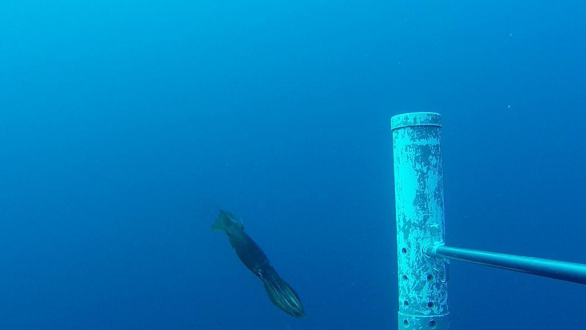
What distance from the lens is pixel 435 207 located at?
0.74 metres

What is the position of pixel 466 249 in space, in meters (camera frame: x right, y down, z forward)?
(0.24, 0.12, 0.61)

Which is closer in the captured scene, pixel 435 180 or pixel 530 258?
pixel 530 258

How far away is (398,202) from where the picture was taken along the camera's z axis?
0.76 metres

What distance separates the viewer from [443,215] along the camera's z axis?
75 centimetres

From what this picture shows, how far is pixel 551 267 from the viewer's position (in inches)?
18.7

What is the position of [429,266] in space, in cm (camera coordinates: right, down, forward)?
(22, 16, 72)

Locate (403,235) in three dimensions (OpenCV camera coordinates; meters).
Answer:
(0.18, 0.12, 0.74)

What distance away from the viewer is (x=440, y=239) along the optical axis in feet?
2.36

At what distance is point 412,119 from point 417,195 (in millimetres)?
123

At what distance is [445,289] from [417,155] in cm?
22

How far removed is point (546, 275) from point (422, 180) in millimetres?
270

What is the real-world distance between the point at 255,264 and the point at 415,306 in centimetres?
60

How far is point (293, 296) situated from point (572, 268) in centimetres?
86

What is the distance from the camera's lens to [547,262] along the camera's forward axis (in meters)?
0.49

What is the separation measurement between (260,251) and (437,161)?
2.18 ft

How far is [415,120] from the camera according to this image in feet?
2.37

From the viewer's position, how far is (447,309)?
0.74 m

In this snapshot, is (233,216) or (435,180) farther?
(233,216)

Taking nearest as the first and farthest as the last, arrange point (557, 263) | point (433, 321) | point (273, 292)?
1. point (557, 263)
2. point (433, 321)
3. point (273, 292)

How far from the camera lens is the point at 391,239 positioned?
17.6ft

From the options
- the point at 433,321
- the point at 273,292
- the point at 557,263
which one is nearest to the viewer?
the point at 557,263
